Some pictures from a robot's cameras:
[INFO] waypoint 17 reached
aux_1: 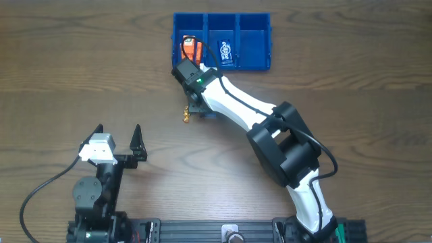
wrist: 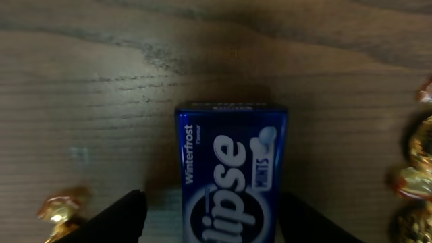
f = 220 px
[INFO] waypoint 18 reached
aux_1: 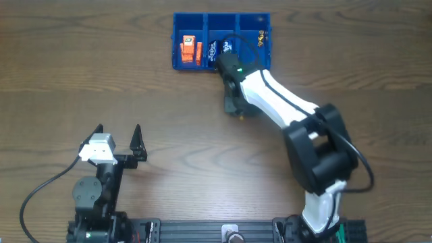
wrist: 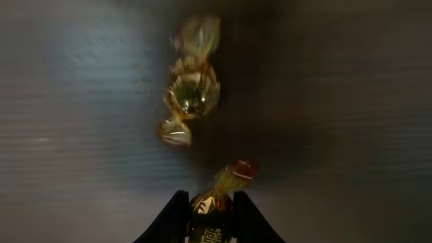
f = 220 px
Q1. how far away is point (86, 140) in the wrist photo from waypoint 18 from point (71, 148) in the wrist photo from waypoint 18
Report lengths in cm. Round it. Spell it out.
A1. one centimetre

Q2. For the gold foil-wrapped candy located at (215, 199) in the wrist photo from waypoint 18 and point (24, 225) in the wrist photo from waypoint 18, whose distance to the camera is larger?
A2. point (24, 225) in the wrist photo from waypoint 18

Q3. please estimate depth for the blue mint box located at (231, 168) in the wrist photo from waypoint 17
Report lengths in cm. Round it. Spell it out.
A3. eight centimetres

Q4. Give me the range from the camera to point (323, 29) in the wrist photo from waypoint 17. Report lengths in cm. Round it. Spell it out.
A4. nine centimetres

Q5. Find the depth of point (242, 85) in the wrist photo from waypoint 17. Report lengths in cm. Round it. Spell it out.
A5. nine centimetres

